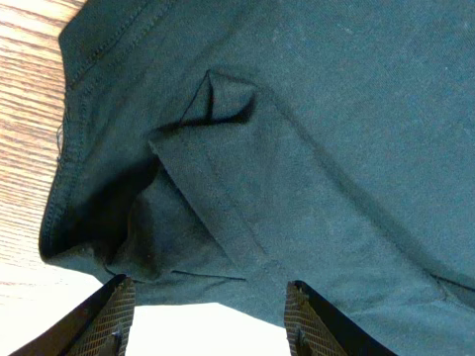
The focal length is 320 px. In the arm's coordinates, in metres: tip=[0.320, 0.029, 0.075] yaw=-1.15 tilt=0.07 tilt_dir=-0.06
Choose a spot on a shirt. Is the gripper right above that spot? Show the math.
Shirt: pixel (340, 148)
Where the gripper would land: (205, 184)
Gap right in the picture: about 0.071 m
Gap up in the picture: about 0.019 m
Picture right, in the arm's axes = (cos(yaw), sin(yaw)) = (cos(-1.15), sin(-1.15)) = (0.408, -0.913)
Picture up, in the arm's axes = (-sin(yaw), cos(yaw)) = (0.913, 0.408)
Move = gap right * picture right + gap up * picture up = 0.071 * (0.408, -0.913) + 0.019 * (0.913, 0.408) = (0.046, -0.057) m
Goal = tip + move = (0.320, 0.029) + (0.046, -0.057) = (0.366, -0.028) m
Distance to move = sqrt(0.046^2 + (-0.057)^2) = 0.073 m
Lined up (within 0.02 m)? 0.073 >= 0.02, so no
